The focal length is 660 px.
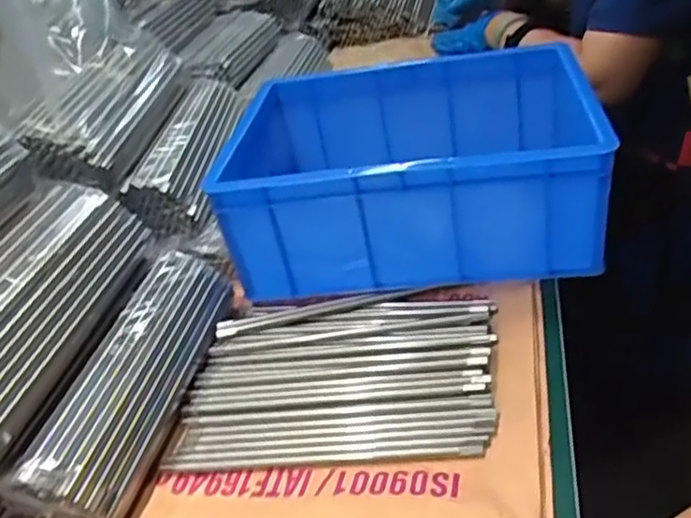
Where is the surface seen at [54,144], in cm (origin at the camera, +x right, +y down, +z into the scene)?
(-25.4, -10.0, 59.4)

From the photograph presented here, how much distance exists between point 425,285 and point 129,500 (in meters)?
0.29

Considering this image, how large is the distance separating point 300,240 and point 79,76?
0.30m

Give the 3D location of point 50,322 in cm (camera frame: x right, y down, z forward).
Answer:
(-21.2, 4.5, 48.7)

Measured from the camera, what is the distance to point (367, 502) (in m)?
0.43

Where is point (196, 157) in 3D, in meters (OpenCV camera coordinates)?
(-0.154, -0.105, 0.692)

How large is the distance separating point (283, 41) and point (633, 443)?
1.14 meters

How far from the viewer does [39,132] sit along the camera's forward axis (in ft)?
1.95

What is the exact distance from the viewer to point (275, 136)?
2.501 feet

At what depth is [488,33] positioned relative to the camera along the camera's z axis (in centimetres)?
105.3

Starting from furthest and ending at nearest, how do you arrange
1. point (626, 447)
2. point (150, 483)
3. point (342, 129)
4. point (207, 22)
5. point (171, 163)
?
point (626, 447) > point (207, 22) > point (342, 129) > point (171, 163) > point (150, 483)

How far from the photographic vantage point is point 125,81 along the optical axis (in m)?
0.67

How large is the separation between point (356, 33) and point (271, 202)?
76.8 centimetres

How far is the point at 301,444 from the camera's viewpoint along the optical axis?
0.48 metres

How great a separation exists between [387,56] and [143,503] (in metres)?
0.95

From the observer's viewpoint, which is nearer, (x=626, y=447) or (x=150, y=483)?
(x=150, y=483)

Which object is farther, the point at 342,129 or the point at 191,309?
the point at 342,129

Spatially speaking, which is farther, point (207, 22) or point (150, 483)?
point (207, 22)

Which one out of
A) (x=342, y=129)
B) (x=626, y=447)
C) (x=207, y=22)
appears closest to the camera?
(x=342, y=129)

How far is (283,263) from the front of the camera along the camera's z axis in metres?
0.59

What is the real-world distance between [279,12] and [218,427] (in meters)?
0.82

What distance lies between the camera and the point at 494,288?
58.0 centimetres

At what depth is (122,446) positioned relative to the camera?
18.42 inches
